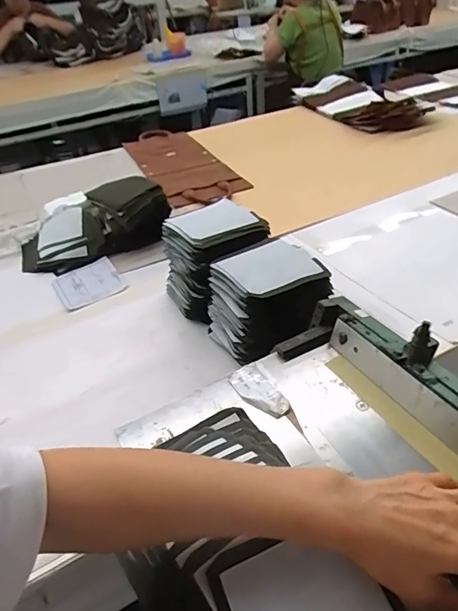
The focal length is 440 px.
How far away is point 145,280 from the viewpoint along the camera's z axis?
924 millimetres

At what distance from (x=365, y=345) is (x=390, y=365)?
0.042 metres

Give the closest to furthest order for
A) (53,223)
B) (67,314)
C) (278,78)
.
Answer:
(67,314), (53,223), (278,78)

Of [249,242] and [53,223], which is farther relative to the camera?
[53,223]

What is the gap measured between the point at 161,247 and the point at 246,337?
40.5 centimetres

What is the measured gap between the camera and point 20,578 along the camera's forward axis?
0.876ft

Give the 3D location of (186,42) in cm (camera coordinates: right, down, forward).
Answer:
(-22.2, -138.6, 233.7)

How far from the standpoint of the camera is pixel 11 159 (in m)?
2.058

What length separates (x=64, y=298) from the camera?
899 mm

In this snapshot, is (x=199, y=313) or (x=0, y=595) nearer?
(x=0, y=595)

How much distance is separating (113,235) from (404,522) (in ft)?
2.592

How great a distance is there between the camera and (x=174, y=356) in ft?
2.518

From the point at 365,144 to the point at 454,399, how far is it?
3.835 feet

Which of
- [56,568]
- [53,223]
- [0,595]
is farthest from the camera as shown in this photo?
[53,223]

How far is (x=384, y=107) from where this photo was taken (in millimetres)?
1372

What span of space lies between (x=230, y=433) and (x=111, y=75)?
6.761 feet

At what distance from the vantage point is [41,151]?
2.046 meters

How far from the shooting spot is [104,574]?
52.6cm

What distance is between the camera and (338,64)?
215.4 centimetres

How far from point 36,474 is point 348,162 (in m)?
1.366

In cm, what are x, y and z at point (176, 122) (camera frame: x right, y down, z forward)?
(-28.3, -98.2, 237.7)

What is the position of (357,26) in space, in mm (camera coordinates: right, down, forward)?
(699, -1520, 2411)

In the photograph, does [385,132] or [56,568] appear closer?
[56,568]
